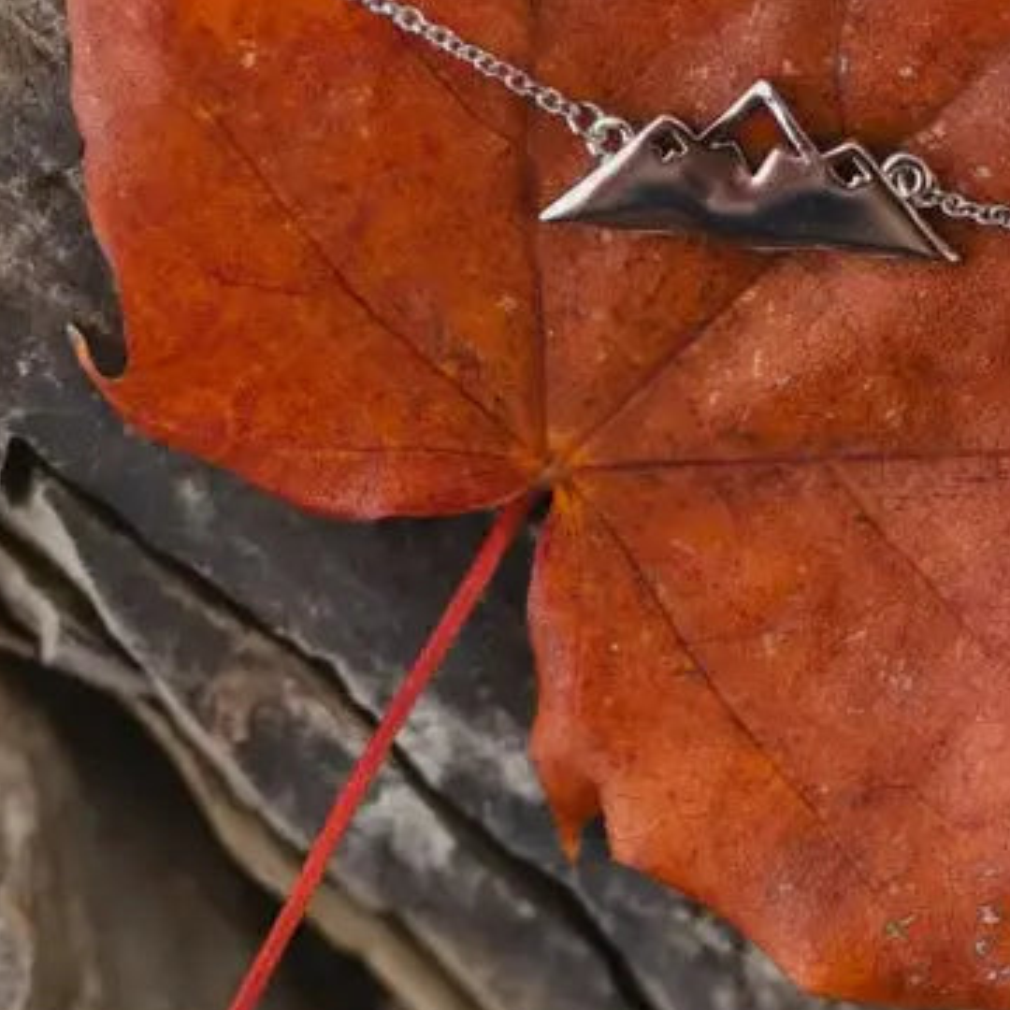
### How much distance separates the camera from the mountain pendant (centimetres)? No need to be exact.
approx. 30 cm

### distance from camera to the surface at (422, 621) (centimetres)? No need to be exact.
approx. 33 cm

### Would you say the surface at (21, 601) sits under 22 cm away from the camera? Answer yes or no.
no

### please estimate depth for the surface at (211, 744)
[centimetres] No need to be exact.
approx. 33 cm

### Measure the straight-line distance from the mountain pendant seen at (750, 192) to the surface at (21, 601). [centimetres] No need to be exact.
approx. 8 cm

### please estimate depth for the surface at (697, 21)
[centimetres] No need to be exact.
approx. 31 cm

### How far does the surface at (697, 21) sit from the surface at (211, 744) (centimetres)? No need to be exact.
approx. 8 cm

